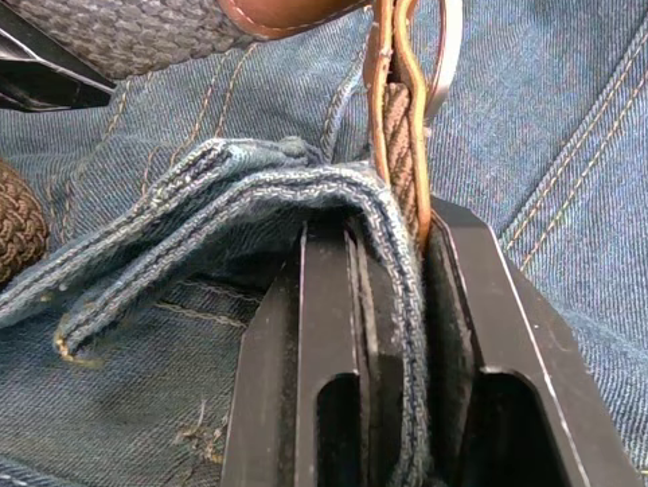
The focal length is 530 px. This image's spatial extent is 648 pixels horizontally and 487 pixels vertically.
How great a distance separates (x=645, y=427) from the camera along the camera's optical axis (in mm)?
85

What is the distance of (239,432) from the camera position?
0.056 metres

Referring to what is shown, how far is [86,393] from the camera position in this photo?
10.3 centimetres

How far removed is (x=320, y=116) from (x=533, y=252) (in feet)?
0.218

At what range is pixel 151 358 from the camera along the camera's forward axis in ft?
0.343

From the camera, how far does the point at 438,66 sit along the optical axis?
3.04 inches

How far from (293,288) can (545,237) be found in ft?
0.235

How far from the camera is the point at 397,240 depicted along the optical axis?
0.223ft

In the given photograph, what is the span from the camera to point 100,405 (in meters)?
0.102

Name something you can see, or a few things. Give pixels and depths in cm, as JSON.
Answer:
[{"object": "silver buckle", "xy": [452, 10], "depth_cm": 7.5}]

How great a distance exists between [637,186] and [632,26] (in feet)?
0.144

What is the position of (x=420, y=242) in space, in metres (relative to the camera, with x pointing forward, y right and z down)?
(0.072, 0.013, 0.000)

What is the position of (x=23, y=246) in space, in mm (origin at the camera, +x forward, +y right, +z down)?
(111, -63, 1)

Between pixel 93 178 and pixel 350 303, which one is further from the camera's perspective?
pixel 93 178

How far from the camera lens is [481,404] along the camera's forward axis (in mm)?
58

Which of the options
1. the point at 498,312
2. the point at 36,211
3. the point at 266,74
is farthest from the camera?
the point at 266,74

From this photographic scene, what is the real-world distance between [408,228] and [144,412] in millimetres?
62

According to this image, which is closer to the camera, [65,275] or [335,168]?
[335,168]
